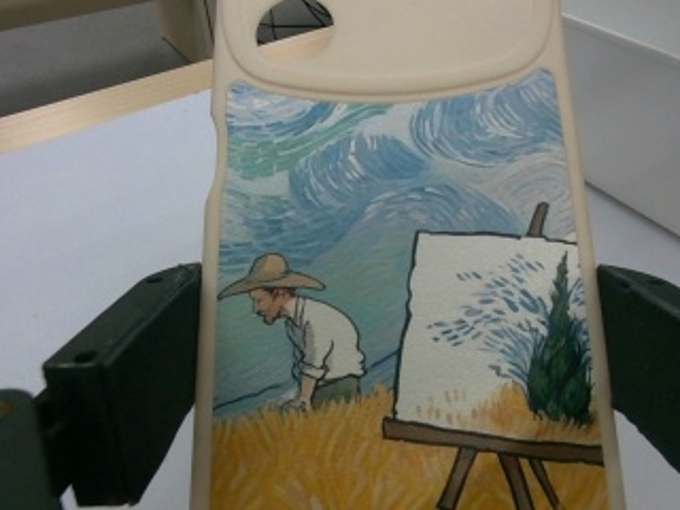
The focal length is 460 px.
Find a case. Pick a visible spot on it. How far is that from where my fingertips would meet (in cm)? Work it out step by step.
Where the fingertips would meet: at (401, 281), depth ≈ 11.2 cm
Case: at (398, 264), depth ≈ 8.2 cm
Forward = object depth - fingertip depth = 8.2 - 11.2 = -3.0 cm
Right of the fingertips ≈ -0.3 cm
Down from the fingertips ≈ -0.5 cm
Straight-line distance = √(forward² + right² + down²) = √((-3.0)² + (-0.3)² + (-0.5)²) = 3.1 cm
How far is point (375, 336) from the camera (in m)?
0.08
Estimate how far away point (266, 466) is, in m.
0.07
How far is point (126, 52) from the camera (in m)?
1.89
